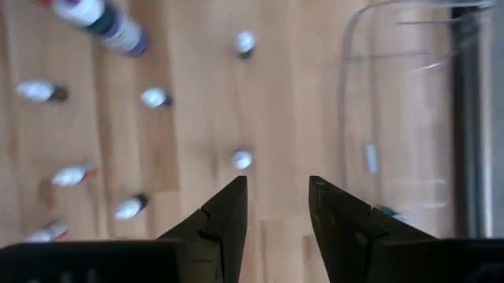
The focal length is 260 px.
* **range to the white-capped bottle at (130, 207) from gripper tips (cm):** 20.3
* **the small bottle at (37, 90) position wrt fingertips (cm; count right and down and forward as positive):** -22.3, -1.6, 15.1
